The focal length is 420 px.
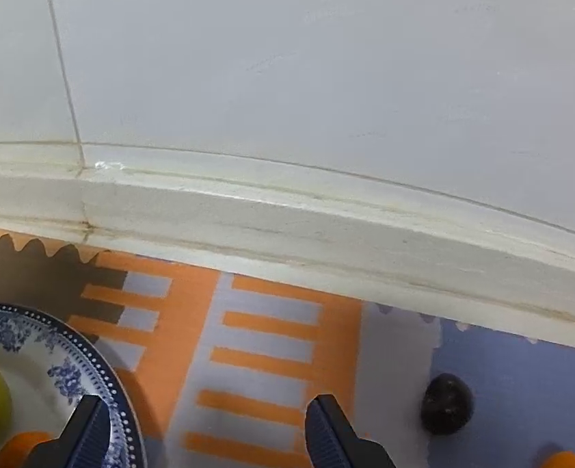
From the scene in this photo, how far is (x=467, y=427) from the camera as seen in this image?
0.194m

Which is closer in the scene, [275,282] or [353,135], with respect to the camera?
[353,135]

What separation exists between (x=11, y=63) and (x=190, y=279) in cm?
18.2

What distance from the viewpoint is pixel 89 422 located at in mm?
87

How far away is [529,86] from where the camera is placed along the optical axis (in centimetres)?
18.8

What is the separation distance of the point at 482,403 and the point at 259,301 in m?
0.142

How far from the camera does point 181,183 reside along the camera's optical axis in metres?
0.252

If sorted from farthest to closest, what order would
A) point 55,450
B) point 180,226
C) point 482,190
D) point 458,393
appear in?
1. point 180,226
2. point 482,190
3. point 458,393
4. point 55,450

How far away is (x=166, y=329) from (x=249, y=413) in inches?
2.62

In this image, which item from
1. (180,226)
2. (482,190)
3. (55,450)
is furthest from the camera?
(180,226)

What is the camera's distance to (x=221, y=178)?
25.4 cm

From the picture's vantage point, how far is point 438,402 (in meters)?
0.183

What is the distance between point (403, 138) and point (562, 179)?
0.348ft

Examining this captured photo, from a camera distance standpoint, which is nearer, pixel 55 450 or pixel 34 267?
pixel 55 450

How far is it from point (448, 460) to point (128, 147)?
0.845ft

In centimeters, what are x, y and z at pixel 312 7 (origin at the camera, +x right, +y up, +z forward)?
(1.7, 10.9, 18.3)

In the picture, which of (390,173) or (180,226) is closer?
(390,173)

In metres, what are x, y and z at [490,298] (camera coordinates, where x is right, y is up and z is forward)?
(0.141, -0.039, 0.264)

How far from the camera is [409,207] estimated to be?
0.811 feet

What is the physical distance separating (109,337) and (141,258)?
0.057 metres

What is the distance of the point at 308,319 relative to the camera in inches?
9.13

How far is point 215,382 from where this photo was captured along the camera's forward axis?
20.0 cm

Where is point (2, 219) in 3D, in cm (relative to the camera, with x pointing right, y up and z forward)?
(-21.2, 1.7, 26.5)
